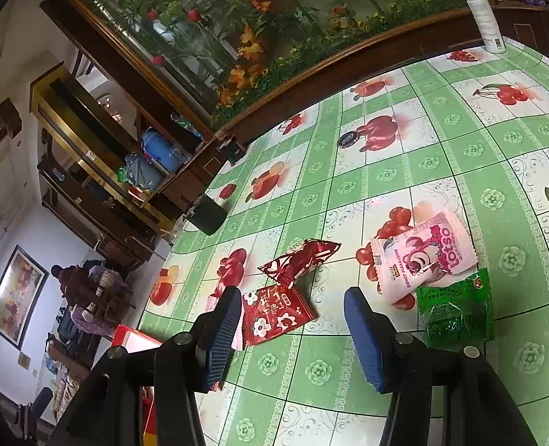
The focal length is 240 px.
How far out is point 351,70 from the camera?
3.045 feet

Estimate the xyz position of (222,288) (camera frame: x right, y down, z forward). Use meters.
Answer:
(-0.068, 0.085, 0.306)

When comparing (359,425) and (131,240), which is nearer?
(359,425)

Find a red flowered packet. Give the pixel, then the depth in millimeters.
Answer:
(276, 316), 203 millimeters

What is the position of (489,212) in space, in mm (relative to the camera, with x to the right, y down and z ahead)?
(166, -9, 133)

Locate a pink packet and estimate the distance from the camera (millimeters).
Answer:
(426, 256), 134 millimeters

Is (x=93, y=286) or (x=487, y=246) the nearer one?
(x=487, y=246)

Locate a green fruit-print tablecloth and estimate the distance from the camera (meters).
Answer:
(461, 146), 0.186 meters

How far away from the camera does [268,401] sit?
0.161m

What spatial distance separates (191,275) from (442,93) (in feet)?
1.615

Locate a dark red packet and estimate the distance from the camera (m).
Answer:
(299, 259), 0.209 m

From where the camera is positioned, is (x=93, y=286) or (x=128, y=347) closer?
(x=128, y=347)

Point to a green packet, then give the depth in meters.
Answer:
(458,312), 0.102 meters

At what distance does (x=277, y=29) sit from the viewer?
0.917 meters

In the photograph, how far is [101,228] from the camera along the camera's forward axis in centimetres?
315.6

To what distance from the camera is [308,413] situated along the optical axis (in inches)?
5.35

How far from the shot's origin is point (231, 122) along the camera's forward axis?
1338 mm

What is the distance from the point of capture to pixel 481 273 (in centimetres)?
10.6

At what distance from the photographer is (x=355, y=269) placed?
19.4 cm

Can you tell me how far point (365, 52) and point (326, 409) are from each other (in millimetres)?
1207

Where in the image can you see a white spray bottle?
[481,11]

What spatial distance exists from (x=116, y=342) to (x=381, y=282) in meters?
0.488

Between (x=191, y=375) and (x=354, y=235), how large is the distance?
7.39 inches
